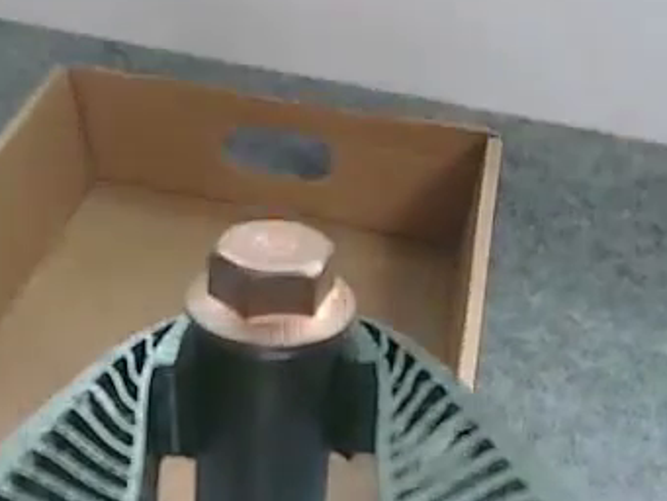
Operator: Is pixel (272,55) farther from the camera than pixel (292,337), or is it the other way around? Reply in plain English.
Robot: For pixel (272,55) versus pixel (292,337), the deeper object is pixel (272,55).
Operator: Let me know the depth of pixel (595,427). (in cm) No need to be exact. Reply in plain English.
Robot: Looking through the camera, pixel (595,427) is about 34 centimetres away.
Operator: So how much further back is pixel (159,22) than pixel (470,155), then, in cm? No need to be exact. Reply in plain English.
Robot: Compared with pixel (470,155), pixel (159,22) is farther from the lens by 11 centimetres.
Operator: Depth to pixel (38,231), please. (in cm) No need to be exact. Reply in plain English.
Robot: The estimated depth of pixel (38,231) from the camera is 37 centimetres.
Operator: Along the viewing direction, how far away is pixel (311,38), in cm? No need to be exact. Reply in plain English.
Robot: From the lens, pixel (311,38) is about 45 centimetres away.
